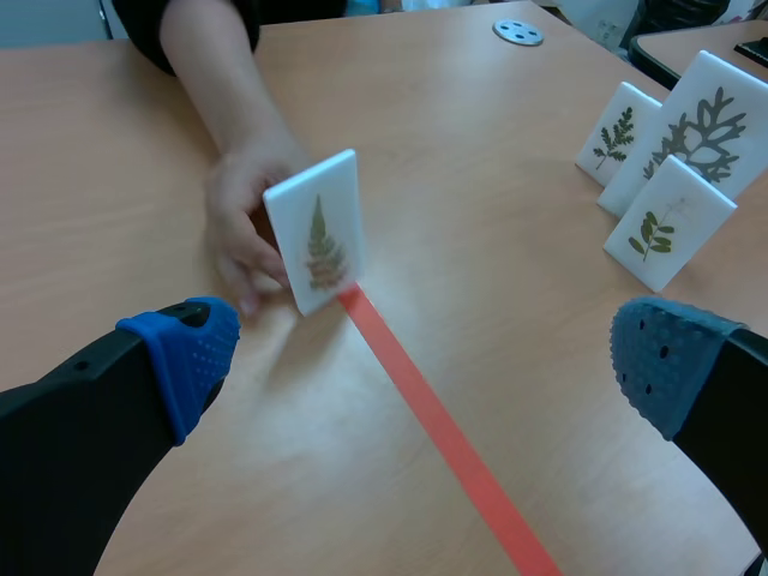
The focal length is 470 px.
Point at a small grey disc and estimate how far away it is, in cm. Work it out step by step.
Pixel: (519, 29)
Edge pixels: (492, 26), (542, 38)
Size in pixels = √((542 − 492)² + (38 − 26)²) = 51 px
Physical size ≈ 7.4 cm
Distance = focal length × physical size ÷ size in pixels = 470 × 7.4 ÷ 51 = 68.2 cm
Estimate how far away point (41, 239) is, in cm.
33.2
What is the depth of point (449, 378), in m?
0.32
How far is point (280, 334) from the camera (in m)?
0.32
